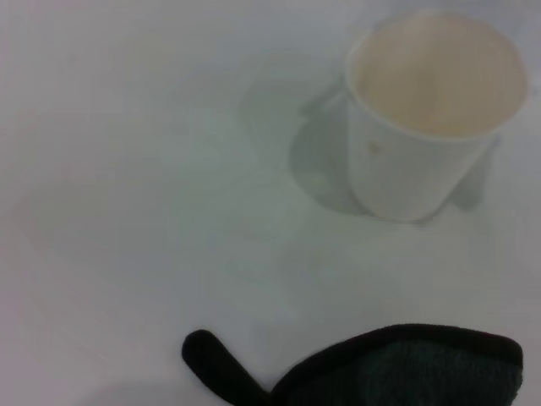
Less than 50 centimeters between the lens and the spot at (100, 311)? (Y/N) Y.
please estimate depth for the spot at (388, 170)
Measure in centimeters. 23.1 centimeters.
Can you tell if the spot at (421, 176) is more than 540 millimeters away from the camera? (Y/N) N.
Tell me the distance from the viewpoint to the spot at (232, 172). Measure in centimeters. 28.5 centimeters.
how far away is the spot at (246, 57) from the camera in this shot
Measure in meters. 0.327 meters.
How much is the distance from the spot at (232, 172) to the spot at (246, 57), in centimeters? 8.7 centimeters.
